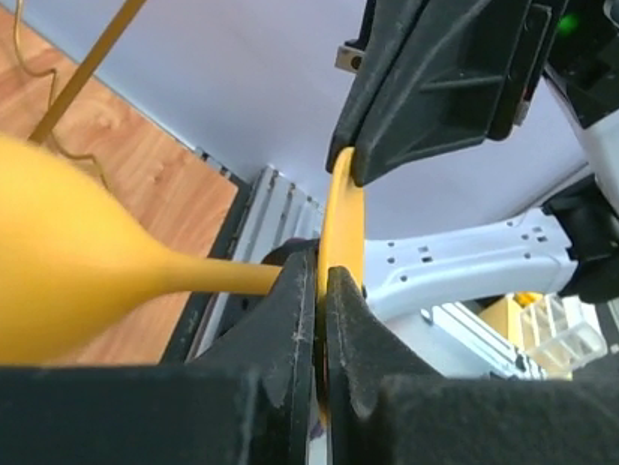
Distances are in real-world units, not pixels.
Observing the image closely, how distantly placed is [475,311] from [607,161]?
2.120m

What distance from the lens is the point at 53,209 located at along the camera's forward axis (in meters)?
0.150

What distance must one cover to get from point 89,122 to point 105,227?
0.495 m

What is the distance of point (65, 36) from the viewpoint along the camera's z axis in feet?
2.344

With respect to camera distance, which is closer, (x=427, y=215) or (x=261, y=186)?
(x=261, y=186)

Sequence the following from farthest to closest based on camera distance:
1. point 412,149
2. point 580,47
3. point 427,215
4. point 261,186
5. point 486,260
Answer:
1. point 427,215
2. point 261,186
3. point 486,260
4. point 580,47
5. point 412,149

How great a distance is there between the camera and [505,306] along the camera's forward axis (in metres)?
2.286

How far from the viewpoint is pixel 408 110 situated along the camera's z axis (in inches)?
6.61

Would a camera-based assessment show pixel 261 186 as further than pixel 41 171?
Yes

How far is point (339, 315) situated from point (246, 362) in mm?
25

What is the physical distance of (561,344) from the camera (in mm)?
1998

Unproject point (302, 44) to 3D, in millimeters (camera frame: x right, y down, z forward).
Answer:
(-9, -226, 691)

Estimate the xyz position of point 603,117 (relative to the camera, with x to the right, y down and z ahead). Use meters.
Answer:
(0.168, -0.065, 0.326)

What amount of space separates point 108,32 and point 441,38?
0.932 feet

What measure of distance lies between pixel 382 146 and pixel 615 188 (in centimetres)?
32.8

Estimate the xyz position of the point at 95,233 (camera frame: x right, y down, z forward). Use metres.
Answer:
(-0.056, 0.000, 0.155)

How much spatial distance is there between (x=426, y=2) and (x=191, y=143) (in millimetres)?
644

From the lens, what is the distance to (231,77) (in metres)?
0.727

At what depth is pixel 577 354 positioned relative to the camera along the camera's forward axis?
6.614 feet

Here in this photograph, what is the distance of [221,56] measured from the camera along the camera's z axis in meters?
0.712

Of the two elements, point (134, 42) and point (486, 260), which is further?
point (134, 42)

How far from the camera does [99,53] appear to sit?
0.389 meters

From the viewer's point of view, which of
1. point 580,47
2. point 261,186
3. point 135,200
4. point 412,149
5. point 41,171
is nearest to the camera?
point 41,171
